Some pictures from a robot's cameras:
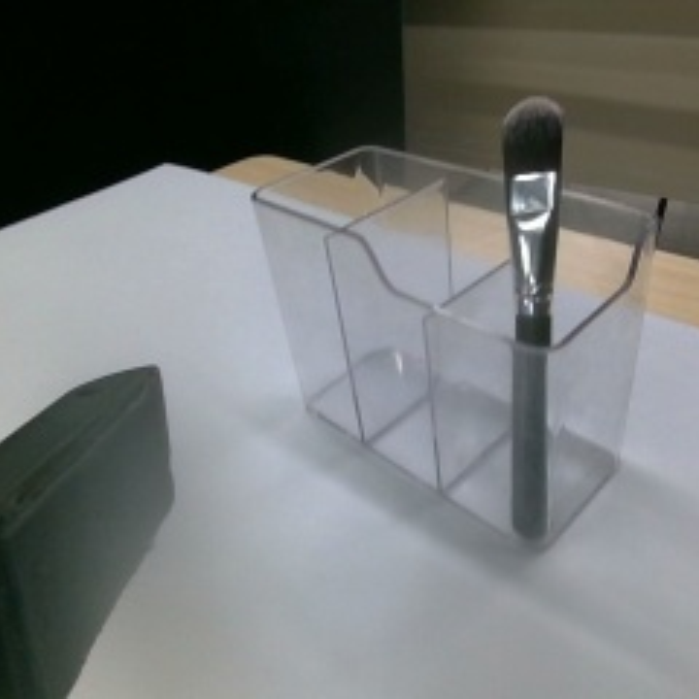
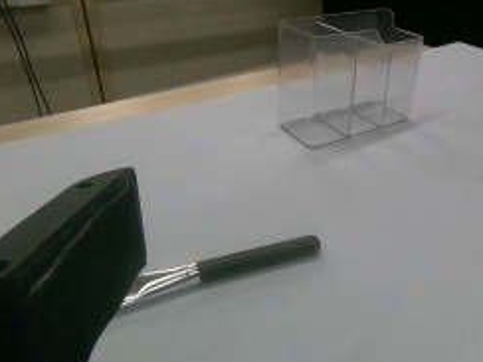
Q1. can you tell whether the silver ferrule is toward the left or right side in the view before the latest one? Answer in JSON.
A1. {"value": "right"}

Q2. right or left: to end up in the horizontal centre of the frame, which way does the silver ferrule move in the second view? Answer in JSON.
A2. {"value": "right"}

